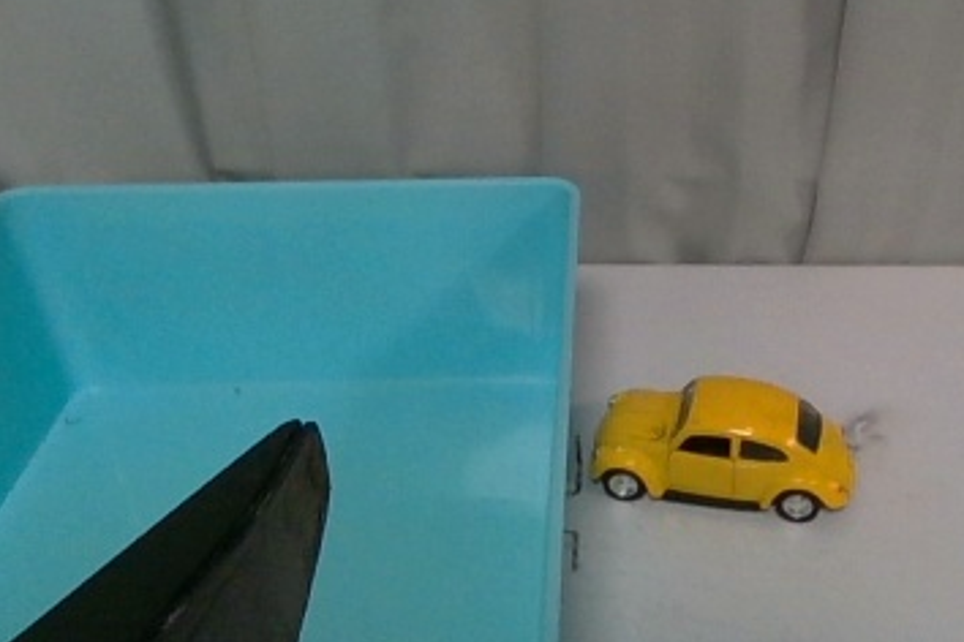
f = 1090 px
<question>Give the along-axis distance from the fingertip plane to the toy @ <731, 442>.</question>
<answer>0.241 meters</answer>
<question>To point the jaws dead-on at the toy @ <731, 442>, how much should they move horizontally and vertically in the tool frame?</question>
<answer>right: 0.024 meters, then down: 0.222 meters</answer>
